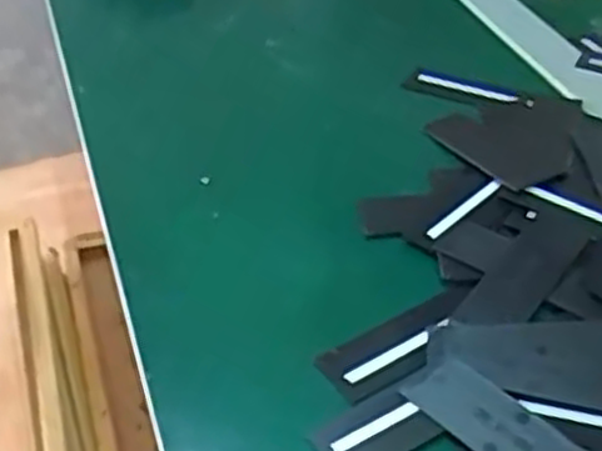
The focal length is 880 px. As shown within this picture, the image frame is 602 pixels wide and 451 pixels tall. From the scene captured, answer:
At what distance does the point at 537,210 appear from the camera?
46.9 centimetres

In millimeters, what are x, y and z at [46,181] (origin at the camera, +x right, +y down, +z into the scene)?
(-434, -74, 1526)

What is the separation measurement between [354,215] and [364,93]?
143mm

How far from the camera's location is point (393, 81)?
602 millimetres

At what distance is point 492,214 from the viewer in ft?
1.544

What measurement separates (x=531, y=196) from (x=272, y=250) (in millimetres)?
144

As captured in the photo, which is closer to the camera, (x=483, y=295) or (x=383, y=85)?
(x=483, y=295)

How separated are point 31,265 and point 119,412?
24.6 cm

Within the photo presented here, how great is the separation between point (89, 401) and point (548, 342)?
2.096 feet

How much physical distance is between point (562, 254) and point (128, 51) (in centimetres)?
35.3

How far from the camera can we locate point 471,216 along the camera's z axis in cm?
46.6

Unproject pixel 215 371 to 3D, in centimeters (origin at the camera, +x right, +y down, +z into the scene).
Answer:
(-3.8, 6.5, 38.9)

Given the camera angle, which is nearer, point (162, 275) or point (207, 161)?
point (162, 275)

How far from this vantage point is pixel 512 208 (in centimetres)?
47.1

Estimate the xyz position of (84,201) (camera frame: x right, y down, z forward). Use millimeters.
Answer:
(-359, -39, 1479)

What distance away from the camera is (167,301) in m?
0.422

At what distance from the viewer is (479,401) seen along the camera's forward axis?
36.0 centimetres

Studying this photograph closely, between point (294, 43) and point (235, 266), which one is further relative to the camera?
point (294, 43)

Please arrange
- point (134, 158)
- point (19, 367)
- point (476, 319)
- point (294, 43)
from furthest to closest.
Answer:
point (19, 367), point (294, 43), point (134, 158), point (476, 319)

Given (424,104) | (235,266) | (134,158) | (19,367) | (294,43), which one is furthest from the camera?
(19,367)

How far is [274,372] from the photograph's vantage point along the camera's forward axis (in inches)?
15.32

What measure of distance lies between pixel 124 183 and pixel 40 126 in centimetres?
197.4

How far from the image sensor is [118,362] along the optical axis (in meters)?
0.985
